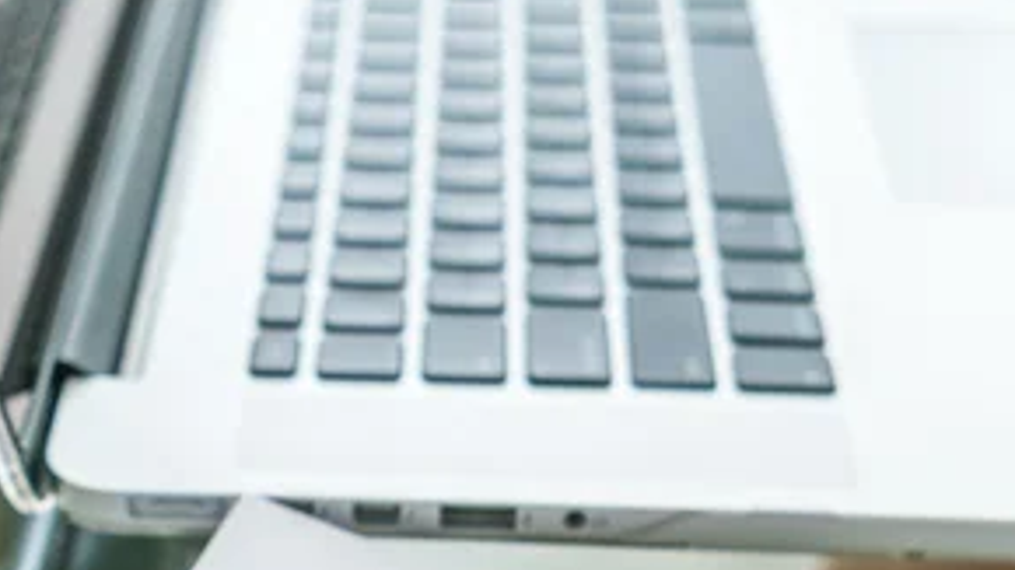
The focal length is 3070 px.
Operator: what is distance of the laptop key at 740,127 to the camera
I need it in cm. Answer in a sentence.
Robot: From the viewpoint of this photo, the laptop key at 740,127 is 71.7 cm away.
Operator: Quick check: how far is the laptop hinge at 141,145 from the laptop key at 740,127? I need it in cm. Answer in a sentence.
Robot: The straight-line distance between the laptop hinge at 141,145 and the laptop key at 740,127 is 13.9 cm.
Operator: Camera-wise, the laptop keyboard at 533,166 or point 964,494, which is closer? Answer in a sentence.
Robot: Of the laptop keyboard at 533,166 and point 964,494, the one in front from the camera's view is point 964,494.
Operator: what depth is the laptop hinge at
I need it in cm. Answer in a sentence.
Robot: The picture puts the laptop hinge at a depth of 70.2 cm.
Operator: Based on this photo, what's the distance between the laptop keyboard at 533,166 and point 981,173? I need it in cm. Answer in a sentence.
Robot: The Euclidean distance from the laptop keyboard at 533,166 to point 981,173 measures 10.3 cm.
